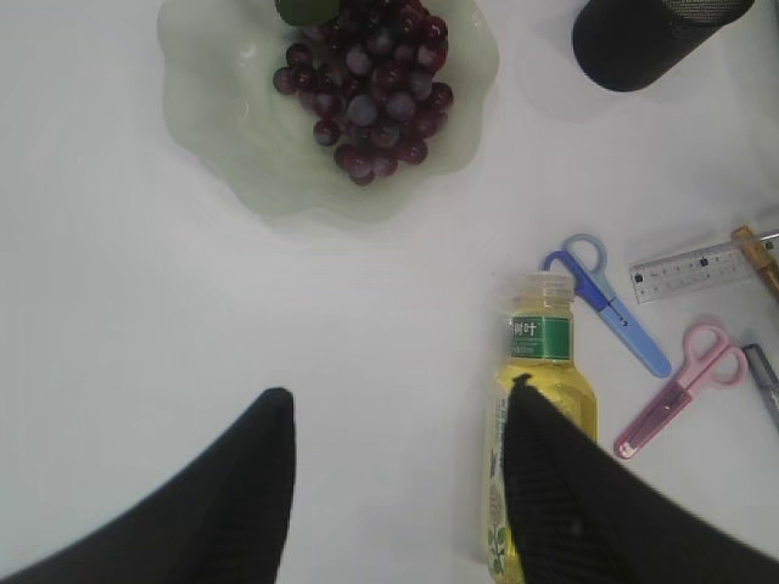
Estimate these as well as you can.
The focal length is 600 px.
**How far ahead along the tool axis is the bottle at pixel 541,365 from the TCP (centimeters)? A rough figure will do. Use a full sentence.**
The forward offset of the bottle at pixel 541,365 from the gripper's fingertips along the tool axis is 24 centimeters.

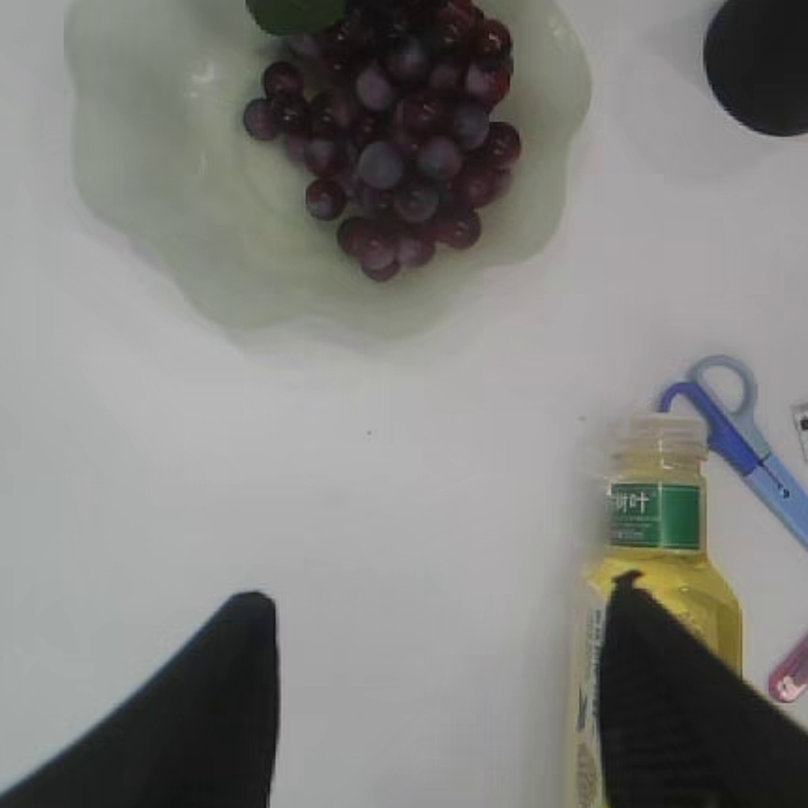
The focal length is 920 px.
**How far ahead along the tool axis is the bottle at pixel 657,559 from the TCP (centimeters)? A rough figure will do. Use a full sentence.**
The forward offset of the bottle at pixel 657,559 from the gripper's fingertips along the tool axis is 24 centimeters.

